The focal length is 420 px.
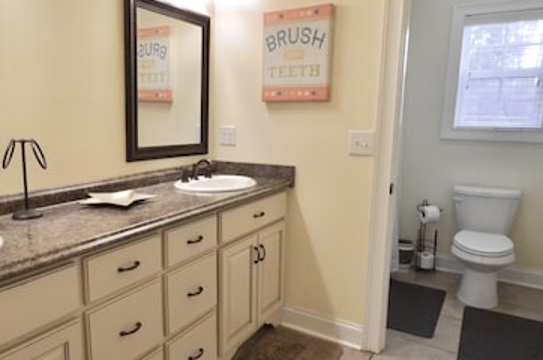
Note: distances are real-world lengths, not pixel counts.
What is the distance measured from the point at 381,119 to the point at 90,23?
1.46m

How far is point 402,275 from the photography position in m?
3.45

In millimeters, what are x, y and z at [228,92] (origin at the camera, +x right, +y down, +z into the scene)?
(-275, -536, 2506)

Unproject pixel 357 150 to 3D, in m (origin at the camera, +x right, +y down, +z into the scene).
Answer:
(0.42, -0.15, 2.24)

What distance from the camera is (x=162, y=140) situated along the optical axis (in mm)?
2190

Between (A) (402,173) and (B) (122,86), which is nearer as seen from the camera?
(B) (122,86)

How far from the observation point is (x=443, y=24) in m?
3.33

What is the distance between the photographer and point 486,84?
3276 millimetres

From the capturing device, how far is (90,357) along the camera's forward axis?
1229mm

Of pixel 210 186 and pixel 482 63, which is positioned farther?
pixel 482 63

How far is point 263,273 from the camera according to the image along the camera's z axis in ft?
7.35

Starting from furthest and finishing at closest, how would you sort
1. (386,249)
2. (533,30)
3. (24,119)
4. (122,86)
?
(533,30) → (386,249) → (122,86) → (24,119)

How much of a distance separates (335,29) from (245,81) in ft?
1.87

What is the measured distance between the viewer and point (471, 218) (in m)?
3.29

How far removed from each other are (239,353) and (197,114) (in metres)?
1.35

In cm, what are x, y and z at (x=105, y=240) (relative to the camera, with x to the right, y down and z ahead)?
(-51, 19, 122)

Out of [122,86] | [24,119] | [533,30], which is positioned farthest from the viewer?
[533,30]

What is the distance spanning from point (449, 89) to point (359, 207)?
5.24 ft

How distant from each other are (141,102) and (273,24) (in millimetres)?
856

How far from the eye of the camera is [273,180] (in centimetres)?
237

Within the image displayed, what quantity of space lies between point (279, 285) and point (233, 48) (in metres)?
1.41

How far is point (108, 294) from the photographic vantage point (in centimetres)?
127
